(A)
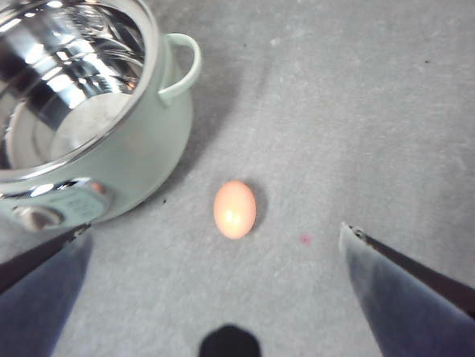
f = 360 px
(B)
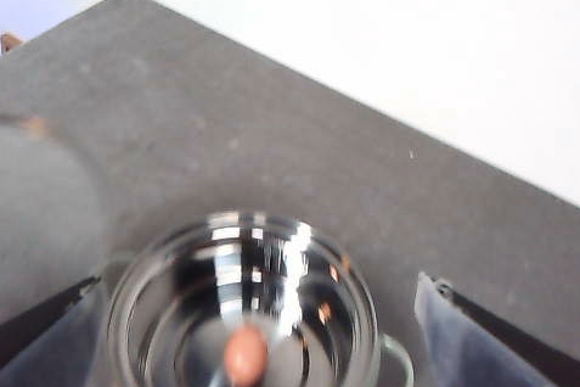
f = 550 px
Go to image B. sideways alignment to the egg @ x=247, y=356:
left 2.2 centimetres
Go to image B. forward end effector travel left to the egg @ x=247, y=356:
29.4 centimetres
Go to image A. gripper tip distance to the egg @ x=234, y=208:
21.7 centimetres
